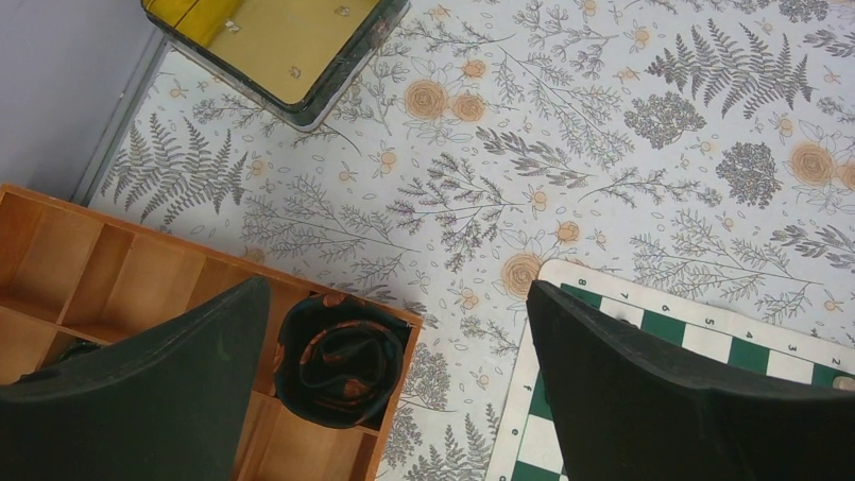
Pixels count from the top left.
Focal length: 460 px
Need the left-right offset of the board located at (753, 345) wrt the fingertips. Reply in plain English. The sideways correction needed to align the end effector with the board is 295 millimetres right.
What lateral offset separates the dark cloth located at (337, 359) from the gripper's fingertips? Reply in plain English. The left-right offset of the dark cloth located at (337, 359) with respect to the end effector is 48 millimetres left.
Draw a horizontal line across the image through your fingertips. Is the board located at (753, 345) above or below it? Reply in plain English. The board located at (753, 345) appears below the fingertips in the image.
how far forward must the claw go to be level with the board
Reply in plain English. Moving straight along its axis, the tool tip reaches the level of the board after 90 millimetres.
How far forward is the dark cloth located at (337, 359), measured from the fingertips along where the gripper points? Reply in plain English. In the gripper's forward direction, the gap from the tips to the dark cloth located at (337, 359) measures 59 millimetres.
